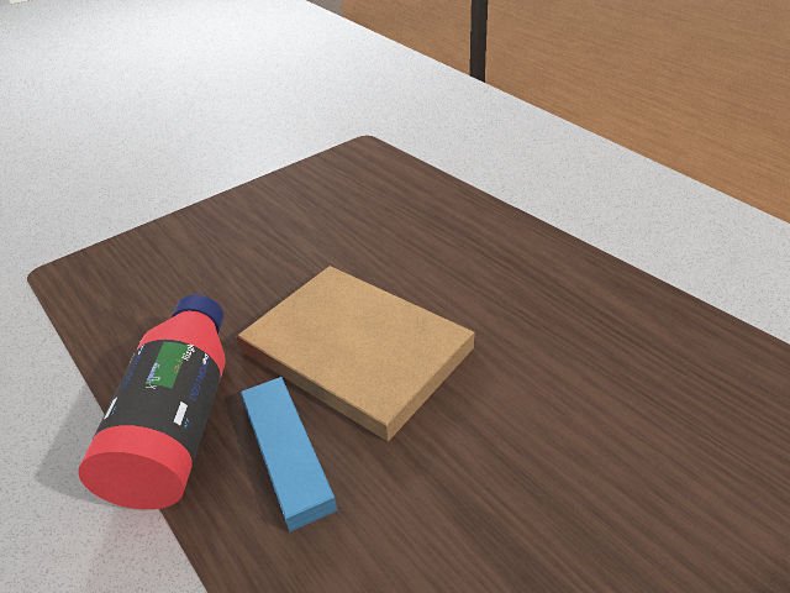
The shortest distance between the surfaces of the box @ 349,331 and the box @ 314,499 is 7 mm.
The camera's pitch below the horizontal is 40 degrees.
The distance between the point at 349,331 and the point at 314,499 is 116 mm.
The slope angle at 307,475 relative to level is 0 degrees.
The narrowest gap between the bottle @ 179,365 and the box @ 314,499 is 13 mm.
